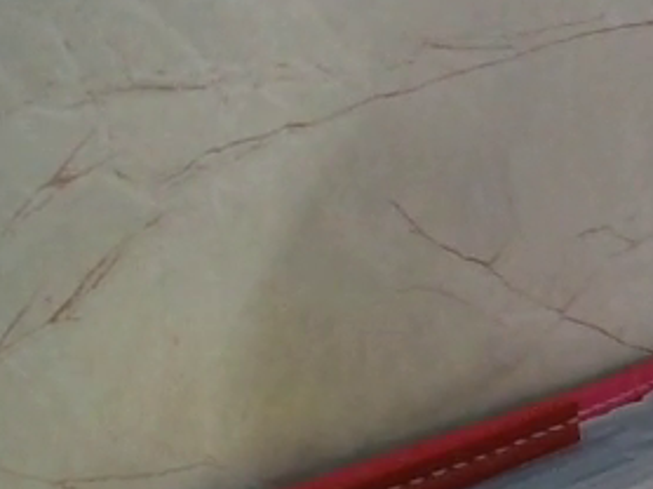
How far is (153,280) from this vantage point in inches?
3.51

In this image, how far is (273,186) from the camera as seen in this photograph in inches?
3.65

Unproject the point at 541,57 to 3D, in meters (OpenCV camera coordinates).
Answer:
(0.025, -0.022, 0.105)

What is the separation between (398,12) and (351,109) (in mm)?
11

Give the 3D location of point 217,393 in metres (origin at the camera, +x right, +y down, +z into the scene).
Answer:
(-0.011, 0.015, 0.095)

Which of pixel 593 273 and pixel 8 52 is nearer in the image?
pixel 8 52

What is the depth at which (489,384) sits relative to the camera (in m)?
0.113

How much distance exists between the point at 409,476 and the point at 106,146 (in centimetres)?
4.9

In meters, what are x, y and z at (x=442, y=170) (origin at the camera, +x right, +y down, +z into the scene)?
(0.013, -0.008, 0.102)

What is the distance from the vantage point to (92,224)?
8.5 centimetres

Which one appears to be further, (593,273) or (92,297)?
(593,273)

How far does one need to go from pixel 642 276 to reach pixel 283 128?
58 millimetres

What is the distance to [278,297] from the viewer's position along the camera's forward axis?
3.78 inches

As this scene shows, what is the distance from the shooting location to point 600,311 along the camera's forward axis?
120 mm

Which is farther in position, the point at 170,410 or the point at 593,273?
the point at 593,273

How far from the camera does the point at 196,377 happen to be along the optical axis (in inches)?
3.69

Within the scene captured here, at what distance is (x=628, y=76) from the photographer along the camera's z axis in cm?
11.2

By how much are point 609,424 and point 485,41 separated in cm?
5.3

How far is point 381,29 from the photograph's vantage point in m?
0.094
